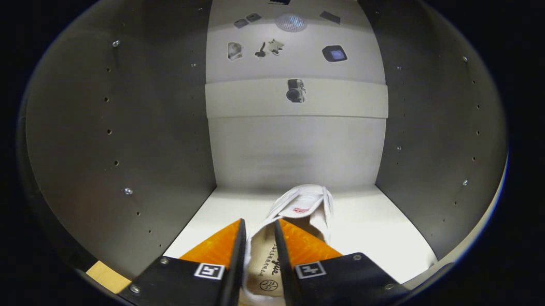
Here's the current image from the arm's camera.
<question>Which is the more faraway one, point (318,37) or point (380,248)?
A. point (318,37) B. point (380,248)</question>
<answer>A. point (318,37)</answer>
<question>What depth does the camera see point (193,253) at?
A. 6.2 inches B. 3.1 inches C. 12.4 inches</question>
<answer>B. 3.1 inches</answer>
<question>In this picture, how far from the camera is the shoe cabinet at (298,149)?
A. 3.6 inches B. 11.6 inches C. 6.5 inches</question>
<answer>B. 11.6 inches</answer>
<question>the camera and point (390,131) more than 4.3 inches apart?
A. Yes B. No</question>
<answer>A. Yes</answer>
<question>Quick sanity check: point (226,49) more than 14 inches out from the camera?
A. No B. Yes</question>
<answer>A. No</answer>
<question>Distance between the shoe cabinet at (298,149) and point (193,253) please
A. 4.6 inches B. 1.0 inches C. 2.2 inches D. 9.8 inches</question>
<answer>D. 9.8 inches</answer>
